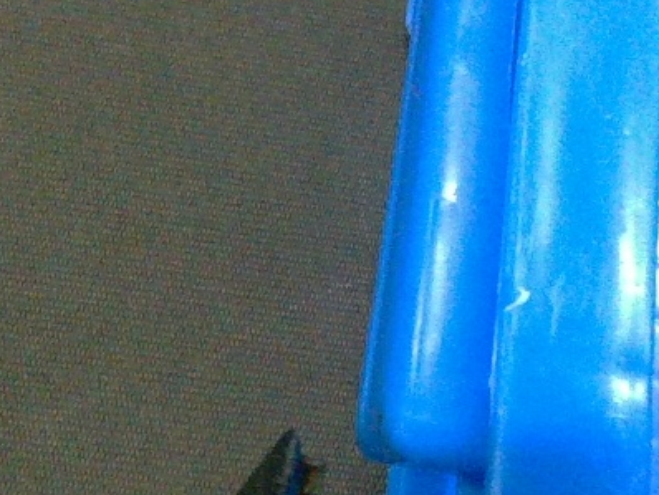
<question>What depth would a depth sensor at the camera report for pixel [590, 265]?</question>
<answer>About 6.7 cm</answer>
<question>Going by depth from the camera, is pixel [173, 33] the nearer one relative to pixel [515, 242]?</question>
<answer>No</answer>
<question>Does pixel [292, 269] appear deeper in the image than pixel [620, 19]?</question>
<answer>Yes</answer>
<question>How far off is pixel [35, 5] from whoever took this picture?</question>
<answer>About 25.8 cm</answer>
